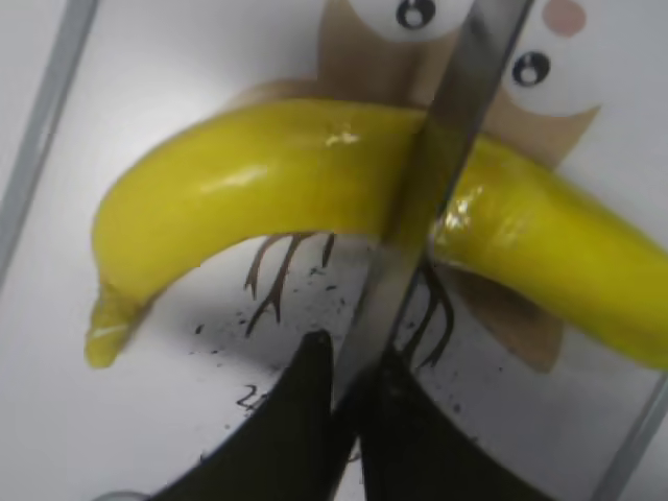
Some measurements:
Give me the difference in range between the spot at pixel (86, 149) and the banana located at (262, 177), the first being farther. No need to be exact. 3cm
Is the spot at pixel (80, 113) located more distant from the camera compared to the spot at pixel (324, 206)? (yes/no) yes
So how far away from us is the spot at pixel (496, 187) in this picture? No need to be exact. 12cm
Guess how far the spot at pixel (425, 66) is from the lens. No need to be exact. 15cm
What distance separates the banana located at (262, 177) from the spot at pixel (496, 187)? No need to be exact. 6cm
